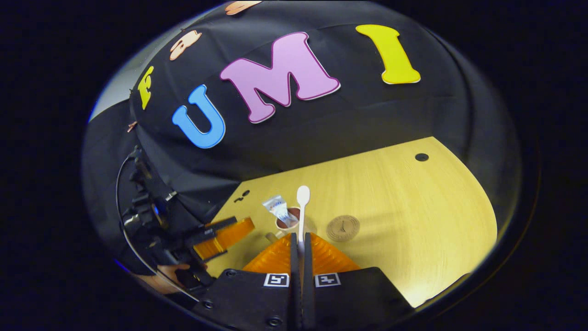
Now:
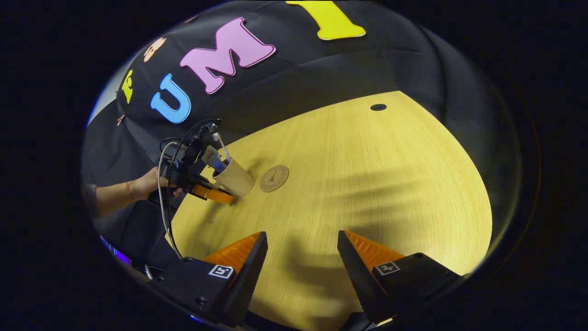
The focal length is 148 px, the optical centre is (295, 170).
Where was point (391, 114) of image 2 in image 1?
[434, 165]
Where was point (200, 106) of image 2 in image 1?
[235, 134]
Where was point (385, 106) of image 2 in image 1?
[427, 156]
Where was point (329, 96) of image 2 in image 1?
[375, 142]
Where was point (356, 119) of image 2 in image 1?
[406, 170]
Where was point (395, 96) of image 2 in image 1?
[431, 144]
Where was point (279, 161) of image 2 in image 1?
[341, 210]
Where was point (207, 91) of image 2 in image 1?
[252, 119]
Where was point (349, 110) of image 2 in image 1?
[396, 158]
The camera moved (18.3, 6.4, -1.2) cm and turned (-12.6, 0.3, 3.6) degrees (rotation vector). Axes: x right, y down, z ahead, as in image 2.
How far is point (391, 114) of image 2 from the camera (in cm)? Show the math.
In image 1: (434, 165)
Lens distortion: too large to triangulate
Depth ≈ 32.6 cm
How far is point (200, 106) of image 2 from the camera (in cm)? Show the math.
In image 1: (235, 134)
Lens distortion: too large to triangulate
Depth ≈ 54.3 cm
